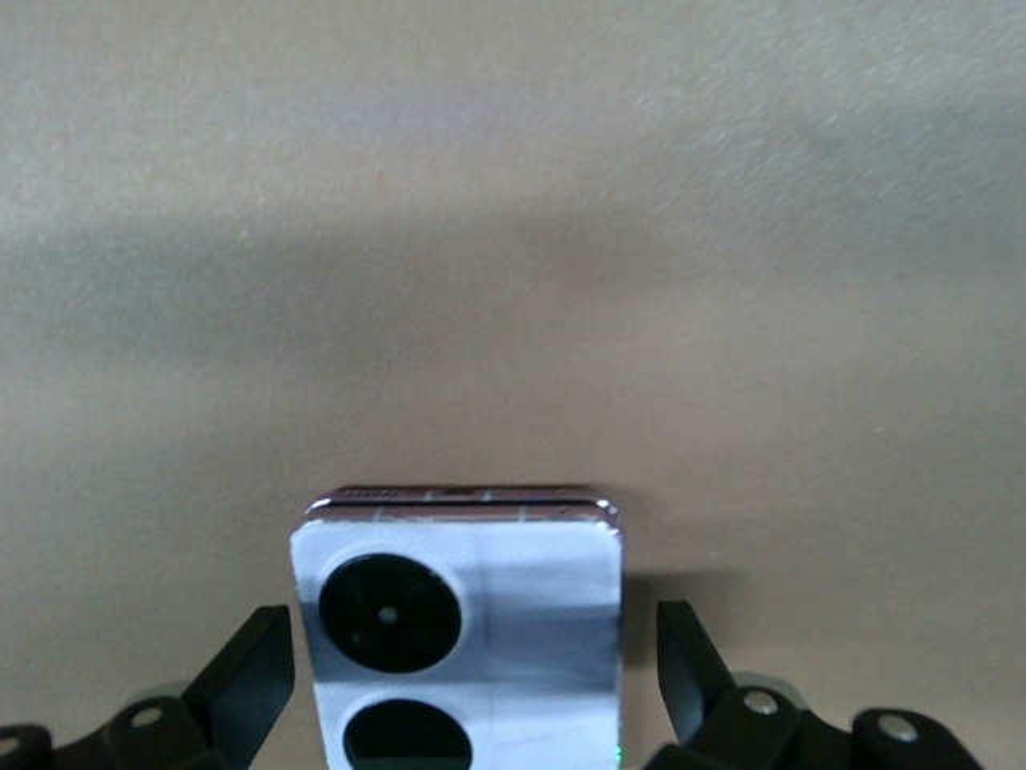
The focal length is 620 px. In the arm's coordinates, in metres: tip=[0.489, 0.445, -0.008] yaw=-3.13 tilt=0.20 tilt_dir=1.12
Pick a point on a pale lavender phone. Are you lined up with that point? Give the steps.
Pale lavender phone: pixel (457, 618)
Spot straight below the gripper: (476, 613)
Offset right in the image ≈ -0.001 m
Offset up in the image ≈ 0.017 m
Image right, in the arm's axes = (cos(yaw), sin(yaw)) = (cos(-3.13), sin(-3.13)) = (-1.000, -0.012)
Image up, in the arm's axes = (-sin(yaw), cos(yaw)) = (0.012, -1.000)
Move = offset right × image right + offset up × image up = -0.001 × (-1.000, -0.012) + 0.017 × (0.012, -1.000) = (0.001, -0.017) m
Goal = tip + move = (0.489, 0.445) + (0.001, -0.017) = (0.490, 0.428) m
Length of the move = √(0.001² + (-0.017)²) = 0.017 m
Lined up (within 0.02 m)? 0.017 < 0.02, so yes
